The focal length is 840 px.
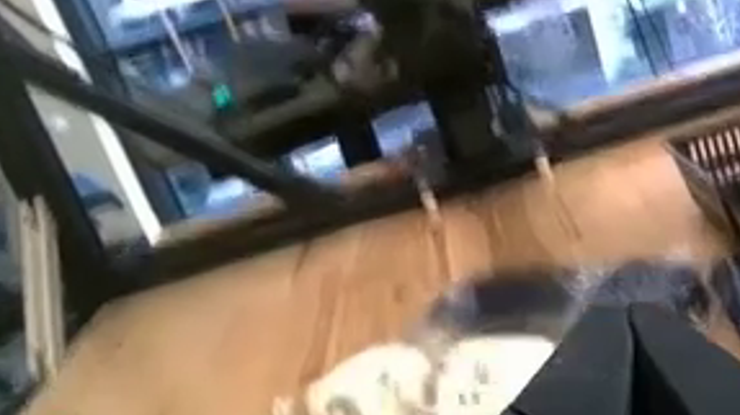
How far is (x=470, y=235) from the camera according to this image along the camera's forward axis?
666mm

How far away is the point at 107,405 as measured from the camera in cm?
61.3

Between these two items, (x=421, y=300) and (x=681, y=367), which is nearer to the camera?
(x=681, y=367)

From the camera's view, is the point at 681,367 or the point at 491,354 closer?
the point at 681,367

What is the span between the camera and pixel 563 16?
348.0 centimetres

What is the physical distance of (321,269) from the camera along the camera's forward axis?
0.712m

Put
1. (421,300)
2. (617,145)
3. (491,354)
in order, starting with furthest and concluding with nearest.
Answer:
(617,145) → (421,300) → (491,354)

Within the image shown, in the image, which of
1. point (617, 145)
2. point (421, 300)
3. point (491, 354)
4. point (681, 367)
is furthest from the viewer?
point (617, 145)

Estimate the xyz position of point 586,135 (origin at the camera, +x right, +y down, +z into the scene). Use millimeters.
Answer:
(200, -67, 755)

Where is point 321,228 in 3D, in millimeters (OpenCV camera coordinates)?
(-40, 18, 791)

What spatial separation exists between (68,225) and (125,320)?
10.4cm

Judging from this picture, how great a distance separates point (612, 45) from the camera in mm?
3504

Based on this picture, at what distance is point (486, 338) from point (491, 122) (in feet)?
1.048

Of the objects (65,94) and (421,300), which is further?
(65,94)

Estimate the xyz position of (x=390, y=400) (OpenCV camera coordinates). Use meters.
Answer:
(0.012, 0.099, 0.442)

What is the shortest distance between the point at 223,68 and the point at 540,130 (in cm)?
71.6

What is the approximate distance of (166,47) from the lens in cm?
357.7

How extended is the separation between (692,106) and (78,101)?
53.3cm

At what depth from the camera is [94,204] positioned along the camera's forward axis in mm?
823

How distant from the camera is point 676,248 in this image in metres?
0.522

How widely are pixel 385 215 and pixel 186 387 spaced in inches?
9.88

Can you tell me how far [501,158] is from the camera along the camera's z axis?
2.460 ft

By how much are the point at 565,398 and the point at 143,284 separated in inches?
30.39
